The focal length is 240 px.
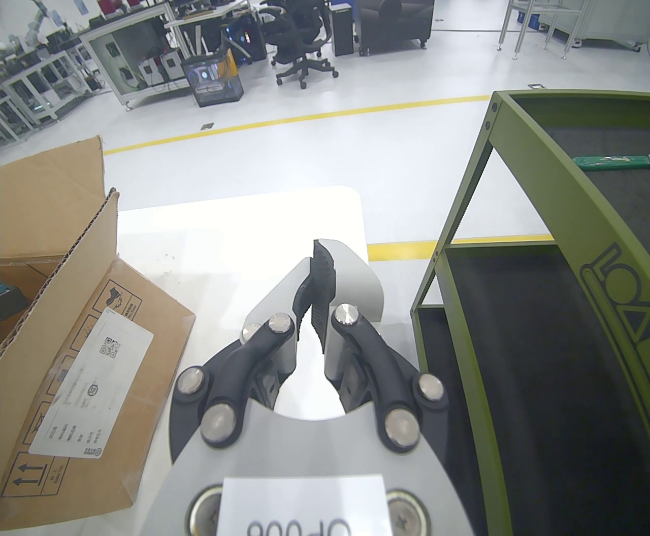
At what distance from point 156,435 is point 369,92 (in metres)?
2.675

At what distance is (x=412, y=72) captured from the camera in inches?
91.19

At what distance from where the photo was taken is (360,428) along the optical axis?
6.0cm

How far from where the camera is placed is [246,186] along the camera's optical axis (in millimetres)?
1600

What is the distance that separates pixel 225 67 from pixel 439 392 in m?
3.144

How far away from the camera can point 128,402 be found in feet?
0.840

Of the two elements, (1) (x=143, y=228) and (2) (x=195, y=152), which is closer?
(1) (x=143, y=228)

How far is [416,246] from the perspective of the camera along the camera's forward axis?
3.663 ft

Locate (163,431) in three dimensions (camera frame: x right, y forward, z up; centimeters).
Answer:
(-18.9, 29.3, -21.5)

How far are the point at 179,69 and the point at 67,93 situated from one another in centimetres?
263.6

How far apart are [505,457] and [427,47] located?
3828mm

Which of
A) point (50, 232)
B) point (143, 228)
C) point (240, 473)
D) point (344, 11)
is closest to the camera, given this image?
point (240, 473)

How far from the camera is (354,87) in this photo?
228.8 cm

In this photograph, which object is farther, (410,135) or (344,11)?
(344,11)

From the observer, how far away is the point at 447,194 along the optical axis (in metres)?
1.300

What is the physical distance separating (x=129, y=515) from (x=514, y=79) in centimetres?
329.2

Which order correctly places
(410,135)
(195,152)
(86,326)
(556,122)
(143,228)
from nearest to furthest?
(86,326), (556,122), (143,228), (410,135), (195,152)

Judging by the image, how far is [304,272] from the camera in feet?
0.395

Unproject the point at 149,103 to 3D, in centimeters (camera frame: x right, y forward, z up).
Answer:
(-211.1, 298.5, 199.5)

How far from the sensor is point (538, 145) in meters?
0.237

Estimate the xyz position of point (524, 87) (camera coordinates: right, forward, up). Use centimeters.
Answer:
(182.1, 190.0, 149.0)

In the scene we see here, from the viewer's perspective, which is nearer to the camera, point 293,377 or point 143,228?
point 293,377

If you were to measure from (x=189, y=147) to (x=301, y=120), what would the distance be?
0.982 metres
